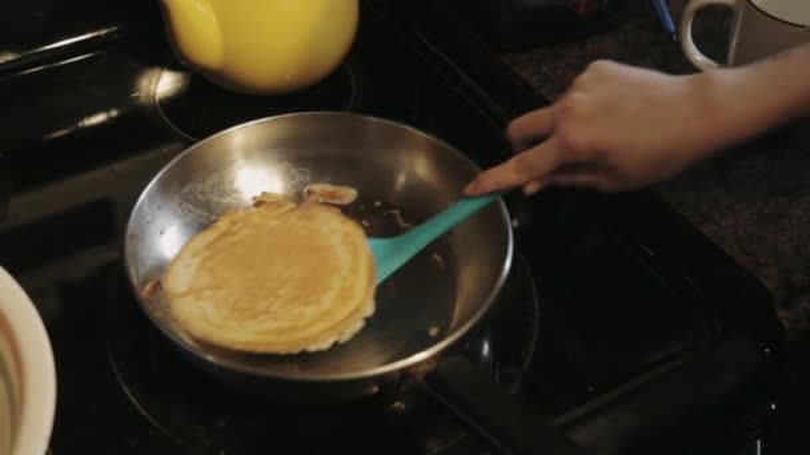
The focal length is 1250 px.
(1) Please tell me the depth of the spot at (287, 240) as seen from the camera. No need to be exact.
Solution: 91 centimeters
(2) How far apart are the pancake at (275, 278) and the pan rim at (323, 377) in real space, point to point? No need to be exact.
Solution: 14 centimeters
(3) I'm wondering how far the spot at (287, 240) is from the spot at (65, 216). No need to be exact.
Solution: 17 centimeters
(4) Camera-to-teal spatula range? No need to be exact.
Solution: 90 centimeters
(5) Find the real distance, not the image one, between the spot at (628, 9) and the teal spatula at (422, 234). No need to be exact.
Solution: 29 centimeters
